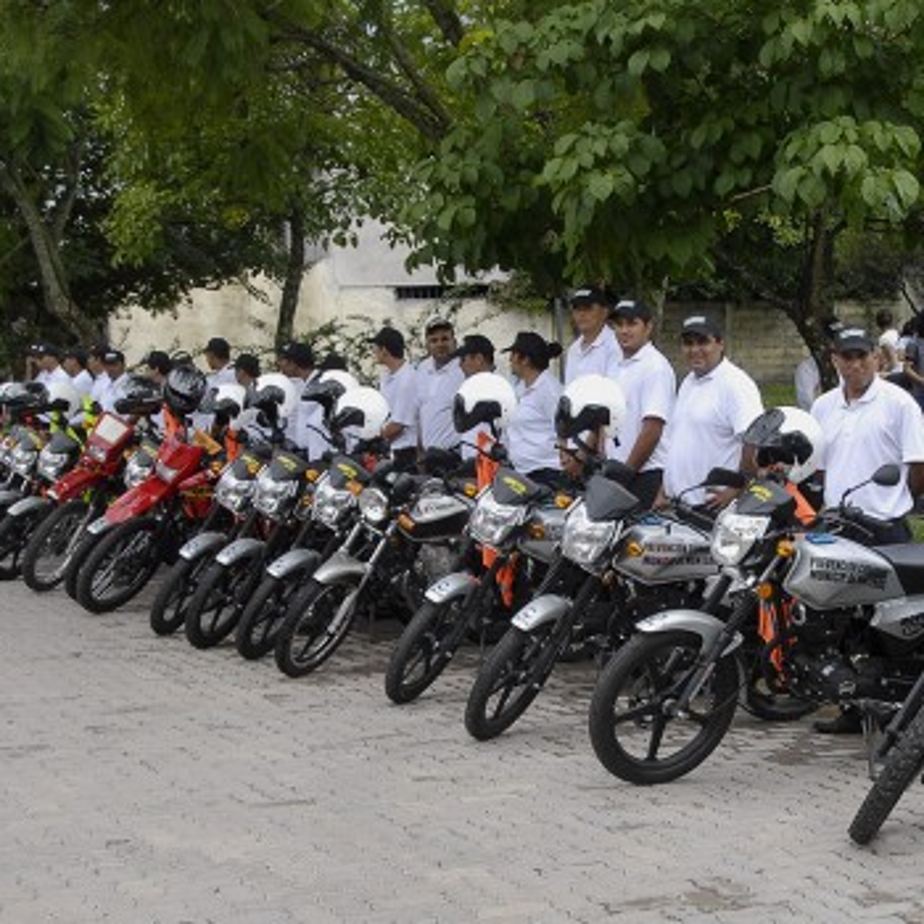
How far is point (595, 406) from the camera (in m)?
9.70
